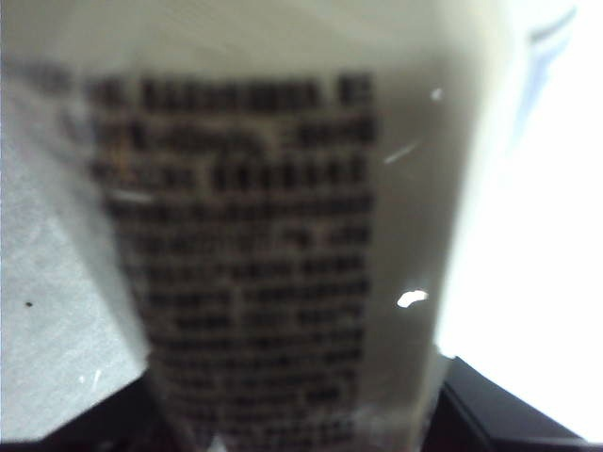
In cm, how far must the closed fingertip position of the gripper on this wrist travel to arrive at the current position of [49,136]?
9.6

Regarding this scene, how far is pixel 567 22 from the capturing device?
0.201m

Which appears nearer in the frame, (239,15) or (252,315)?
(252,315)

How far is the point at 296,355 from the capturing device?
5.1 centimetres

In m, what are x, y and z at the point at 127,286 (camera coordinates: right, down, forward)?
(-0.026, 0.009, 0.061)

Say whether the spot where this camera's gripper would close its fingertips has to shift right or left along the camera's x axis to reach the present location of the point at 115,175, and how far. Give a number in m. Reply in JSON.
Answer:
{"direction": "left", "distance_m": 0.036}

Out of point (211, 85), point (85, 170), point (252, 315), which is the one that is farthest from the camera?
point (85, 170)

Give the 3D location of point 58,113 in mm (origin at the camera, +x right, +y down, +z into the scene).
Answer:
(-66, -29, 112)

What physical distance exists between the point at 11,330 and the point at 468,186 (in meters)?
0.252

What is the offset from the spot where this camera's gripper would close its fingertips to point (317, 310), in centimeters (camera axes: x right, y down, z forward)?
(0.0, -2.0, -7.3)

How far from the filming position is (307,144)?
5.2cm

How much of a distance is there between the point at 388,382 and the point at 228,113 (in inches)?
1.73

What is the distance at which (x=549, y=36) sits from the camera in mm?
194

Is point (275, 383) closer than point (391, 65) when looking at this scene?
Yes

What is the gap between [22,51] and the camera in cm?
11.1

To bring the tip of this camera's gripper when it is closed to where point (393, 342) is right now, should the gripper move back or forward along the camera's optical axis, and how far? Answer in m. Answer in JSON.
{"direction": "back", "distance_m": 0.067}

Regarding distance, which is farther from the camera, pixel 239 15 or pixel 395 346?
pixel 239 15

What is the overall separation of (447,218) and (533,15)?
118 mm

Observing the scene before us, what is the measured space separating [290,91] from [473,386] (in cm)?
6.4

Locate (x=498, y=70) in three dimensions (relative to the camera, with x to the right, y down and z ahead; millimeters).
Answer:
(67, -54, 150)

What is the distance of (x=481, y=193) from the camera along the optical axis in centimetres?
19.4

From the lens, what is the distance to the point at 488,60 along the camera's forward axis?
0.439 ft

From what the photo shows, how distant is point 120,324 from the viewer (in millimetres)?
320

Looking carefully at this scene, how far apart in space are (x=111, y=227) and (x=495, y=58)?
0.437ft

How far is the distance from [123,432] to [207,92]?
0.058 meters

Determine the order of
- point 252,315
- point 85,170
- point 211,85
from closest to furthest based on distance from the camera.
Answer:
point 252,315 < point 211,85 < point 85,170

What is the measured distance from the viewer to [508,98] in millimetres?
190
